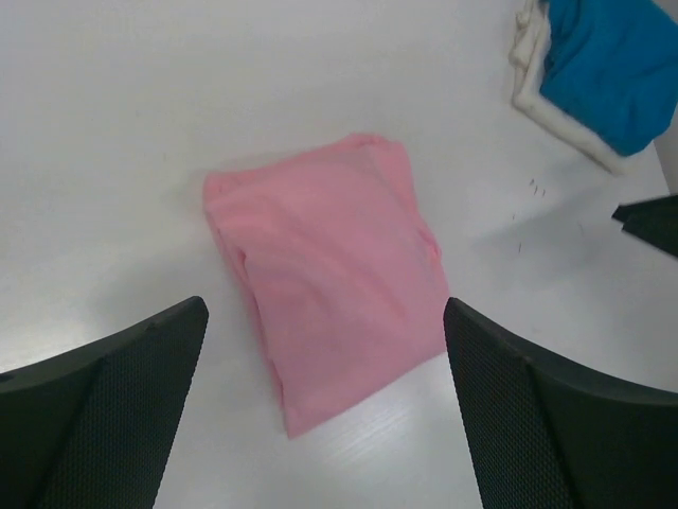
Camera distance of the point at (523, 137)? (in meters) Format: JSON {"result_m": 0.509}
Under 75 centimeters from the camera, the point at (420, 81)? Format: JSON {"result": true}
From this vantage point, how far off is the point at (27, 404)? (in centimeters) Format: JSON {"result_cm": 6.5}
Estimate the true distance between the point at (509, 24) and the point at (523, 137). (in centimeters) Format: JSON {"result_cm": 14.8}
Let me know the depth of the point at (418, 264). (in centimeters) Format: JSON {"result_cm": 36.0}
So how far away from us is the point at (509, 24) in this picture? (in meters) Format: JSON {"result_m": 0.523}
